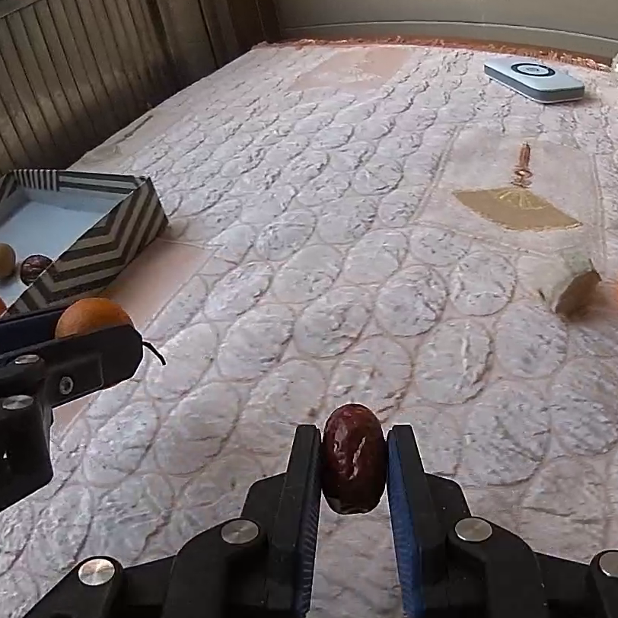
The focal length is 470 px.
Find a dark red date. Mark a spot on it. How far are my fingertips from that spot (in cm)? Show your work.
Where the fingertips would meet: pixel (347, 451), depth ≈ 12.9 cm
Dark red date: pixel (355, 446), depth ≈ 11.1 cm
Ahead = object depth − fingertip depth = 11.1 − 12.9 = -1.8 cm
Right of the fingertips ≈ 0.2 cm
Down from the fingertips ≈ -0.6 cm
Distance = √(ahead² + right² + down²) = √((-1.8)² + 0.2² + (-0.6)²) = 1.9 cm
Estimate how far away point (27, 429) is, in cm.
7.5
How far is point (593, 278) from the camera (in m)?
0.179
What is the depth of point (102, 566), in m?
0.065
